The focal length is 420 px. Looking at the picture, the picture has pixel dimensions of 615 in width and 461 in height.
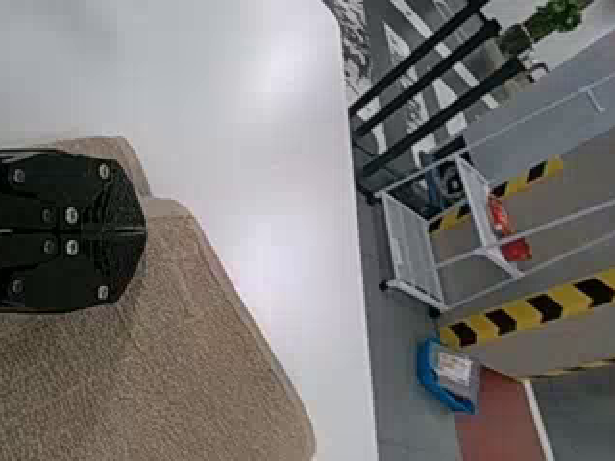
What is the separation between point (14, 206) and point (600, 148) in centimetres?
223.8

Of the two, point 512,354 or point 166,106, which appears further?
point 512,354

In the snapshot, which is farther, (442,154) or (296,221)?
(442,154)

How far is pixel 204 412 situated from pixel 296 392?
0.07 meters

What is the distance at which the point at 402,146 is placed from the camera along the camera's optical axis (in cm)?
212.7

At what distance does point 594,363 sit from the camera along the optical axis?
225.0cm

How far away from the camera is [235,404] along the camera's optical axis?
227mm

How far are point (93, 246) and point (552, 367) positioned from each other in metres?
2.61

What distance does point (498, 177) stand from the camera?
2173 mm

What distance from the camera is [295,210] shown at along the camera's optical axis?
367 mm

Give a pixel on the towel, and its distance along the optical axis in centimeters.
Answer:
(198,365), 22.1 centimeters

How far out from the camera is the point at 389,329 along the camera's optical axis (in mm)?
1805

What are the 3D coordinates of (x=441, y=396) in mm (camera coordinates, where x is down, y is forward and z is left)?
(701, 1786, -559)

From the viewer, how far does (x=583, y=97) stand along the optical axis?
6.630ft

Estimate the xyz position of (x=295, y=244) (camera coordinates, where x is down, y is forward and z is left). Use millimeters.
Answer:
(12, 346, 11)

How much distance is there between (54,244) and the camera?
5.74 inches

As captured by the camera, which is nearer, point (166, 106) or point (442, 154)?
point (166, 106)

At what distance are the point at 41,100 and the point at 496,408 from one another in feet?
7.91
